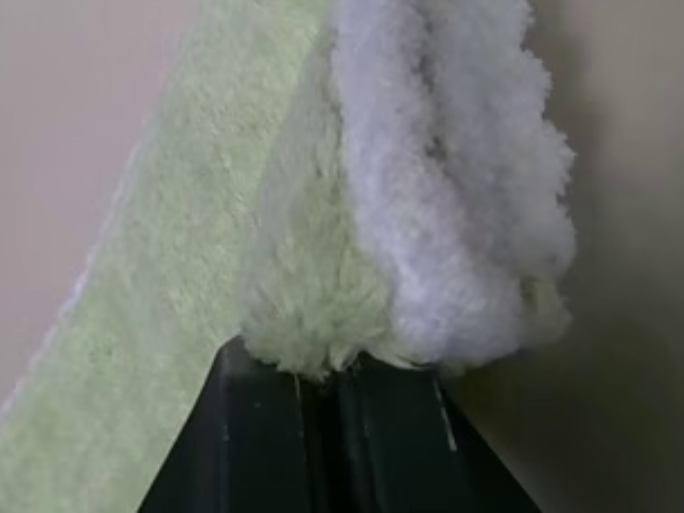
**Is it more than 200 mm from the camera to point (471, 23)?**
No.

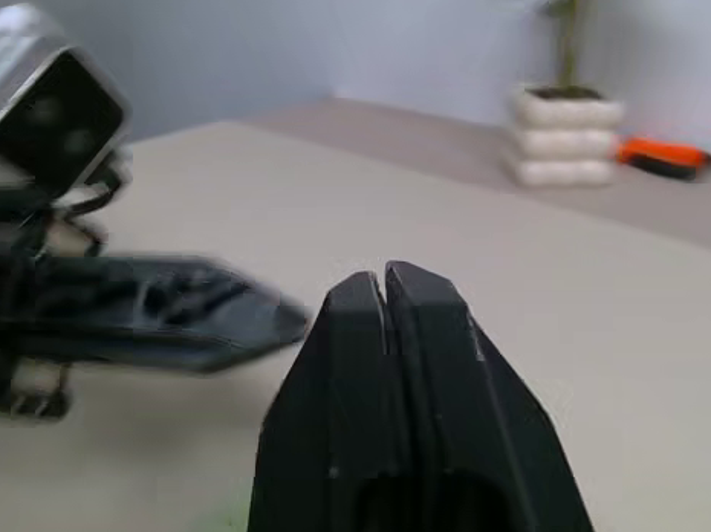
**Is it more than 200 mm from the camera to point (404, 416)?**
No.

